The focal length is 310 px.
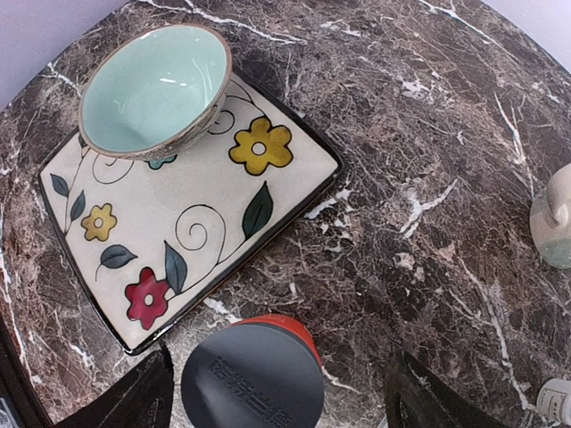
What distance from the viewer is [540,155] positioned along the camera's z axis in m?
0.217

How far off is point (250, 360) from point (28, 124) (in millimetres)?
397

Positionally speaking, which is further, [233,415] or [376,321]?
[376,321]

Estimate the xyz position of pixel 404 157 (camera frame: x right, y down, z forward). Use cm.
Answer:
(10.2, -4.6, 22.8)

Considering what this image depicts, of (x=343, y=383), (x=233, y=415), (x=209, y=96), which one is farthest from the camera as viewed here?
(x=209, y=96)

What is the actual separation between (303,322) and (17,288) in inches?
11.02

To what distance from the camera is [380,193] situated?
0.725 feet

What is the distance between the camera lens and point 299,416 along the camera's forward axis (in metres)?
0.087

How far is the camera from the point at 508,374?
16.8 centimetres

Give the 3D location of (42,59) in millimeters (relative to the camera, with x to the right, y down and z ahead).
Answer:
(-354, -234, 325)

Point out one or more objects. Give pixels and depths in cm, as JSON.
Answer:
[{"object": "flowered plate", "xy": [223, 206], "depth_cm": 21.7}, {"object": "red bottle", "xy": [252, 379], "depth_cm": 9.2}, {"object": "green bowl", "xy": [151, 90], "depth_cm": 22.0}]

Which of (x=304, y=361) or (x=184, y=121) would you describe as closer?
(x=304, y=361)

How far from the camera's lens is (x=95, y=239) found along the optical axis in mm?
218

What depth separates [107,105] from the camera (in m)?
0.200

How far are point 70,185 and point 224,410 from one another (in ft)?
0.805

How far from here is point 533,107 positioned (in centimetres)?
23.3

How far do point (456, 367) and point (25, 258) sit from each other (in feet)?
1.288

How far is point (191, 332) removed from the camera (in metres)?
0.203
